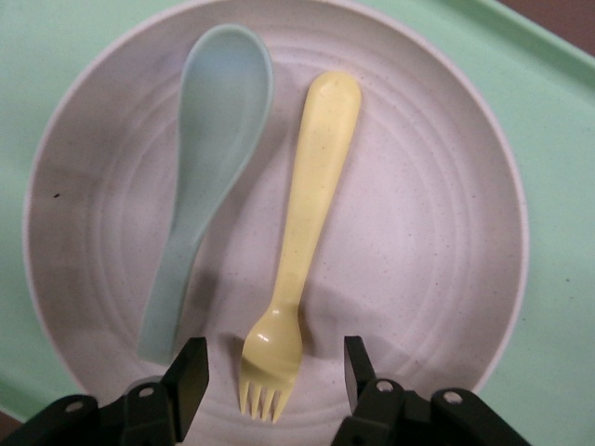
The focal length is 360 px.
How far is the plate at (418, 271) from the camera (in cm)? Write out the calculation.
Real span ≈ 21.5 cm
Opposite edges: (24, 222), (526, 222)
Span in pixels = 526 − 24 = 502 px
Distance = focal length × real span ÷ span in pixels = 360 × 21.5 ÷ 502 = 15.4 cm
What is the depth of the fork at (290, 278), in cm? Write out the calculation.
Real span ≈ 14.8 cm
Opposite edges: (260, 402), (342, 73)
Span in pixels = √((342 − 260)² + (402 − 73)²) = 339 px
Distance = focal length × real span ÷ span in pixels = 360 × 14.8 ÷ 339 = 15.7 cm
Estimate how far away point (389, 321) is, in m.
0.166
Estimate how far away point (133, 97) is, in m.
0.152
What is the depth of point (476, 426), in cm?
9.4
